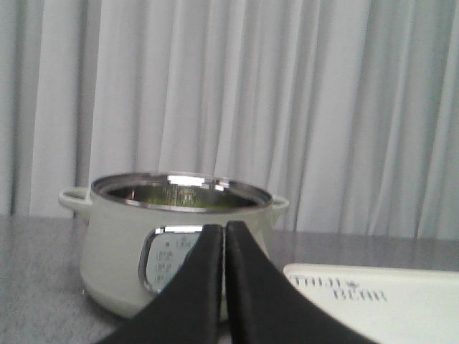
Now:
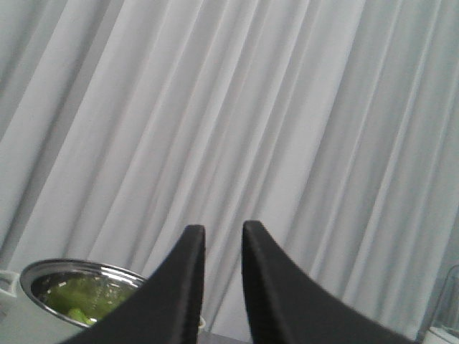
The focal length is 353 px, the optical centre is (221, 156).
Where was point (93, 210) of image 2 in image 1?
[148, 137]
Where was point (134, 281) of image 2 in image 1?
[205, 183]
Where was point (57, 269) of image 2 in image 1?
[127, 182]
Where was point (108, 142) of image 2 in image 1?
[142, 64]
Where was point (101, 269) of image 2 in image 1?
[170, 178]
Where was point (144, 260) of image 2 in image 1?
[211, 175]
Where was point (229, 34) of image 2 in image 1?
out of view
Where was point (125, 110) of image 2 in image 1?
[148, 25]
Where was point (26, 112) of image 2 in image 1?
[54, 53]
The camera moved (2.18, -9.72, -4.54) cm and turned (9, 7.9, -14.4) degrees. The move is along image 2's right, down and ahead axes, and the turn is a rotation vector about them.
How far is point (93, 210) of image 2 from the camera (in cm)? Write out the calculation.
Same point in image 1: (148, 137)
Lens distortion: small
With the camera's turn undone = (148, 137) rotated by (-9, -7.9, 14.4) degrees = (96, 168)
Shift in y = 168 - 210 = -42 px
Pixels from centre = 168 - 156 = 12 px
Depth = (focal length · move down - pixels from centre · move ahead) / shift = (353 · (-9.72) - 12 · (-4.54)) / (-42) = (-3431.16 - (-54.48)) / (-42) = -3376.68 / (-42) = 80.4 cm
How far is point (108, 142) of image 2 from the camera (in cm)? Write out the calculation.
Same point in image 1: (142, 64)
Lens distortion: small
With the camera's turn undone = (142, 64) rotated by (-9, -7.9, 14.4) degrees = (112, 96)
Shift in y = 96 - 142 = -46 px
Pixels from centre = 96 - 156 = -60 px
Depth = (focal length · move down - pixels from centre · move ahead) / shift = (353 · (-9.72) - (-60) · (-4.54)) / (-46) = (-3431.16 - 272.4) / (-46) = -3703.56 / (-46) = 80.5 cm
